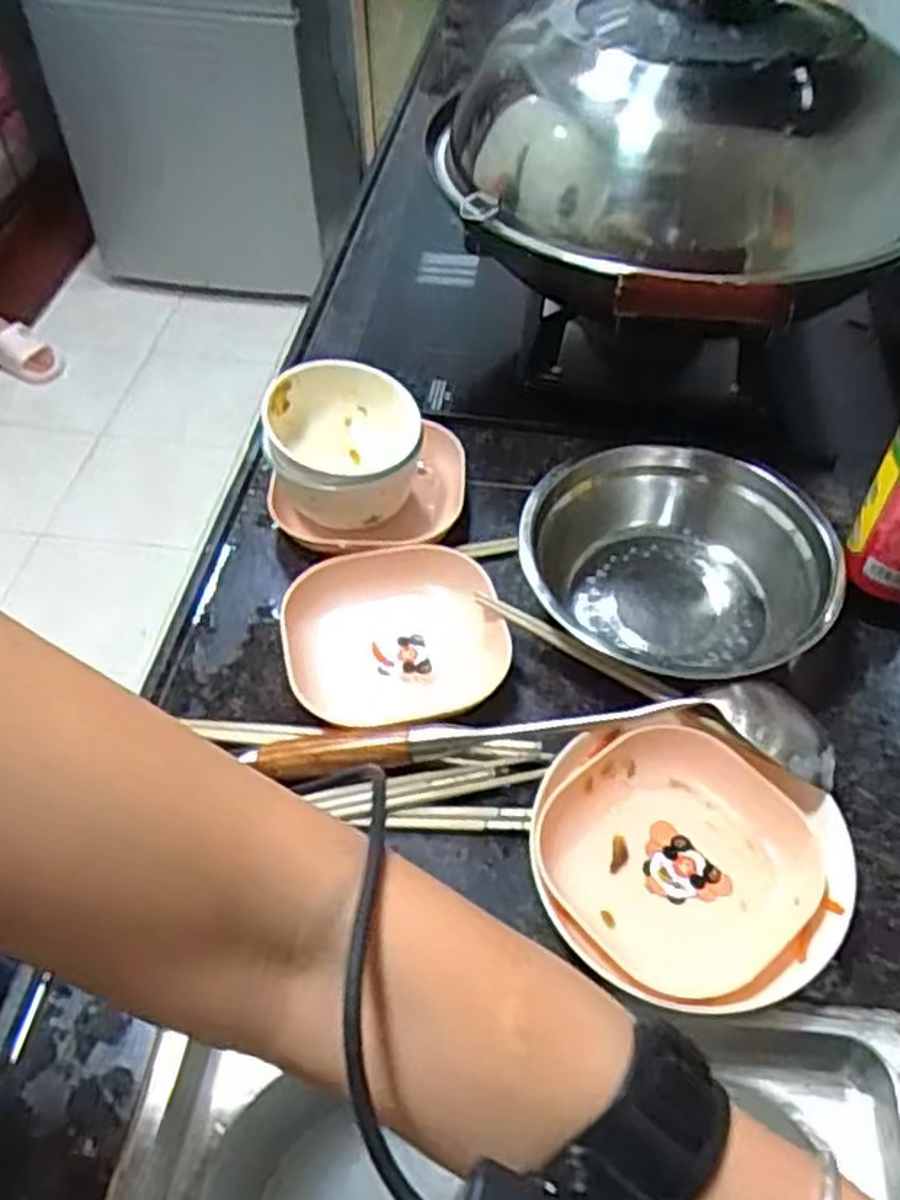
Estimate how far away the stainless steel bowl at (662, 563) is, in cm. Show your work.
Edge pixels: (520, 563), (846, 563)
Physical span ≈ 22.3 cm
Apparent span = 846 - 520 = 326 px
Focal length ≈ 900 px
Depth = focal length × physical span / apparent span = 900 × 22.3 / 326 = 61.6 cm
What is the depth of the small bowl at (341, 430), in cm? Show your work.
Edge pixels: (261, 421), (422, 421)
Physical span ≈ 11.6 cm
Apparent span = 422 - 261 = 161 px
Depth = focal length × physical span / apparent span = 900 × 11.6 / 161 = 64.8 cm
